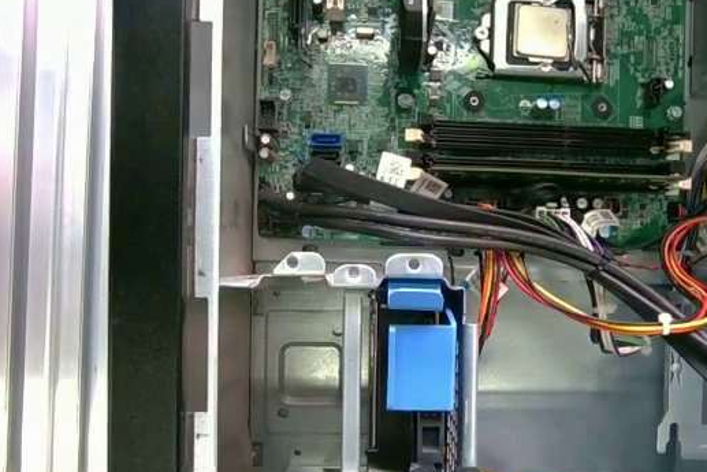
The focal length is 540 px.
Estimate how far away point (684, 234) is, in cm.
29.8
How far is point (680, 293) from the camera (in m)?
0.276
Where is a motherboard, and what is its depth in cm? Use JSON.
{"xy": [508, 74], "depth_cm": 30.6}
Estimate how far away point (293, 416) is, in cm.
31.5
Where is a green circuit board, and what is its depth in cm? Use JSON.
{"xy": [304, 101], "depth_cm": 30.1}
